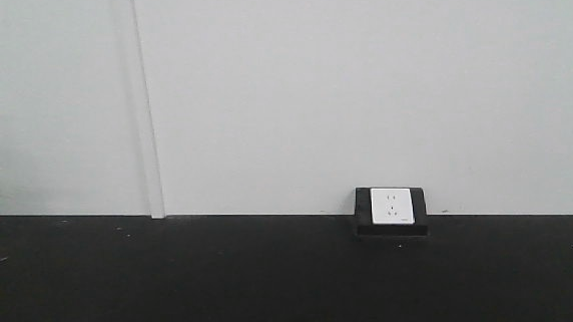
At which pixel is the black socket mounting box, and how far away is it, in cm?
(381, 211), 102.7 cm
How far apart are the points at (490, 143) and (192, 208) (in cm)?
65.9
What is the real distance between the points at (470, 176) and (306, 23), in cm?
47.2
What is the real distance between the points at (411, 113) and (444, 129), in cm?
7.9
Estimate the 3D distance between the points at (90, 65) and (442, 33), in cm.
68.8
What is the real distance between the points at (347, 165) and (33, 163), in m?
0.670
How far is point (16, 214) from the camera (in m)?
1.090
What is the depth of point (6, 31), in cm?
92.6
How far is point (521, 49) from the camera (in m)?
0.968
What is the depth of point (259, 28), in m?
0.937
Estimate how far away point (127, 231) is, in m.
1.056
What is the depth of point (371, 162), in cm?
105.6
